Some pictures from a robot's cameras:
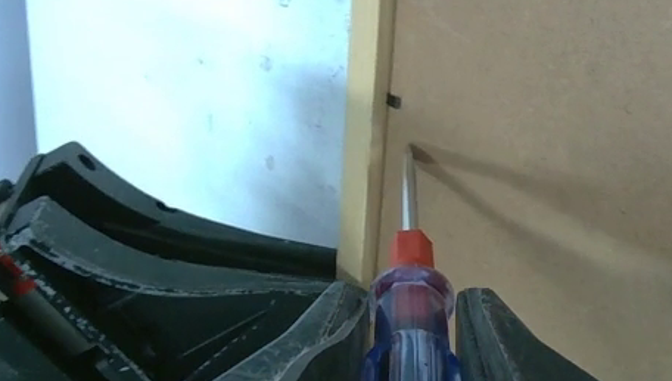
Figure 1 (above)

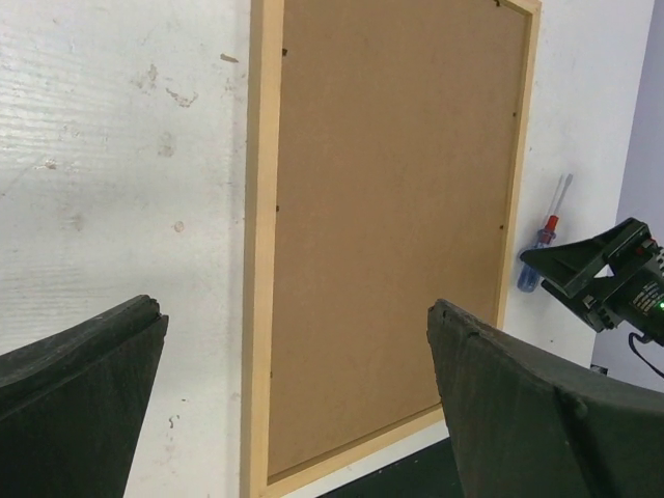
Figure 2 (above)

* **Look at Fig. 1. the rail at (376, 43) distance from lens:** 23.0 cm
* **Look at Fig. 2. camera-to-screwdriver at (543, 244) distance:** 57.4 cm
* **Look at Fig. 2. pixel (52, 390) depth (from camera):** 8.2 cm
